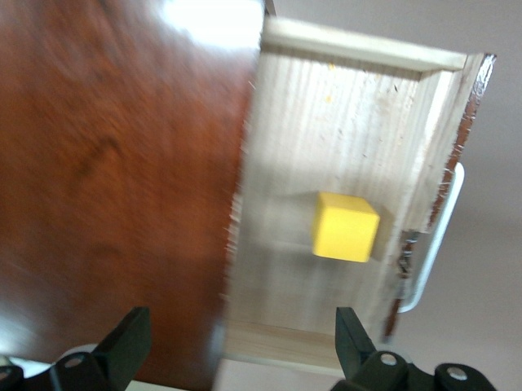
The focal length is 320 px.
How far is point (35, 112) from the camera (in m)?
0.230
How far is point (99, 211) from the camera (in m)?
0.250
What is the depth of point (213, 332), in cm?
27.5
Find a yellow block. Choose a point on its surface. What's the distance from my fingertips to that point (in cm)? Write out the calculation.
Where the fingertips would meet: at (243, 318), depth ≈ 16.4 cm
Yellow block: at (347, 221), depth ≈ 28.0 cm
Ahead = object depth - fingertip depth = 28.0 - 16.4 = 11.6 cm
Right of the fingertips ≈ 8.4 cm
Down from the fingertips ≈ -4.2 cm
Straight-line distance = sqrt(ahead^2 + right^2 + down^2) = sqrt(11.6^2 + 8.4^2 + (-4.2)^2) = 14.9 cm
